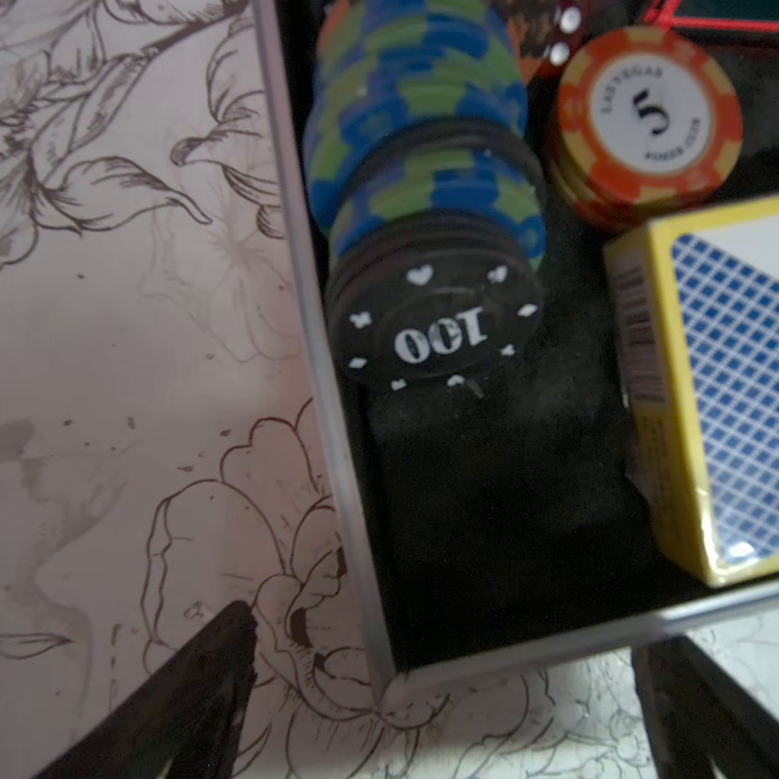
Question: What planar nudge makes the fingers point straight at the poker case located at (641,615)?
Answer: Right: 3.6 centimetres / up: 1.7 centimetres

